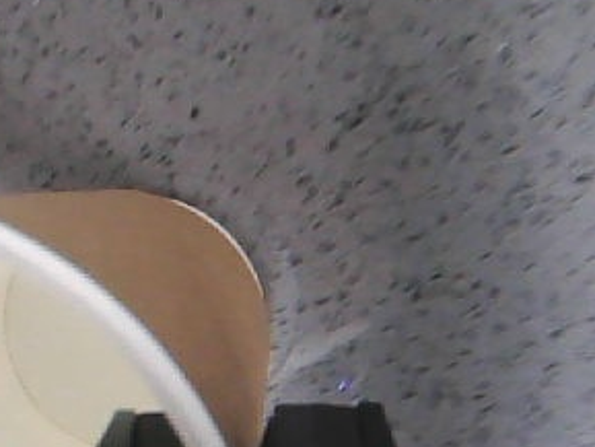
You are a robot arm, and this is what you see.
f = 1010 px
How far apart, point to point, are pixel (93, 106) and pixel (206, 380)? Use centimetres. Digits only. Answer: 14.8
Which is nearer to us in this shot, pixel (460, 297) or pixel (206, 380)? Answer: pixel (206, 380)
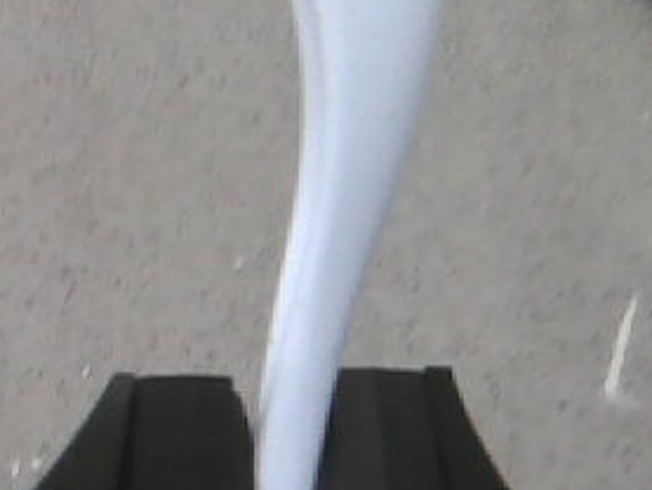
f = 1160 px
How far apart, point to point, are pixel (639, 43) and pixel (229, 196)? Use centimetres. Digits only. Answer: 25.2
